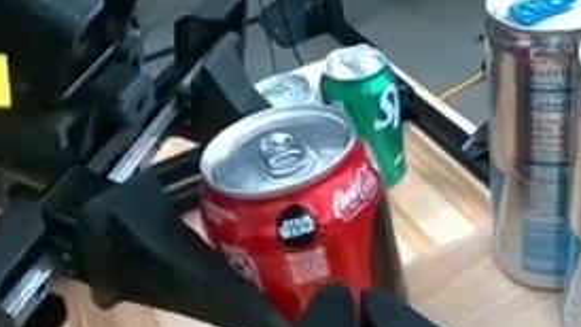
<question>How far is the point at column 543, row 253 from where the picture was taken? Answer in a sentence.</question>
<answer>I'd estimate 30.4 cm.</answer>
<question>Which is at less depth: the point at column 452, row 24 or the point at column 338, row 83? Answer in a sentence.</question>
<answer>It looks like the point at column 338, row 83 is nearer.</answer>
<question>Distance of the point at column 327, row 196 from the lens? Tell me briefly.</question>
<answer>Maybe 21.0 cm.</answer>
<question>Measure how far the point at column 499, row 7 and the point at column 15, row 219 are from each other. Answer in a sentence.</question>
<answer>It comes to 19.0 cm.</answer>
<question>So how far is the point at column 338, row 83 from the point at column 573, row 175? Tell me briefly.</question>
<answer>34.1 cm</answer>
<question>How far are the point at column 327, row 196 and the point at column 543, row 253 from each other? Answer in a sentence.</question>
<answer>The distance is about 14.2 cm.</answer>
<question>Does the point at column 15, row 219 or the point at column 499, row 7 sit farther from the camera? Answer in a sentence.</question>
<answer>The point at column 499, row 7 lies farther out.</answer>
